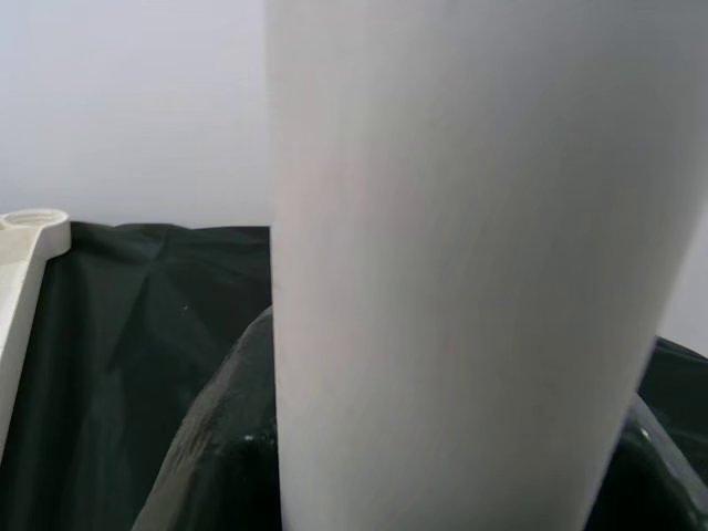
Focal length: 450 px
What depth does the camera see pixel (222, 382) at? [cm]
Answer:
Roughly 6.5 centimetres
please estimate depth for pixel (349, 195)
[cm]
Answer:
Roughly 4.9 centimetres
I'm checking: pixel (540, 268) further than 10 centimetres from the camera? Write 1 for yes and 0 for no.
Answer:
0
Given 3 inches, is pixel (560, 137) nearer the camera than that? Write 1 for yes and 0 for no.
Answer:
1
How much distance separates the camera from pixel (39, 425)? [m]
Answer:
Roughly 0.271 metres
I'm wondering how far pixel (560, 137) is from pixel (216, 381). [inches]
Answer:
Roughly 2.2 inches
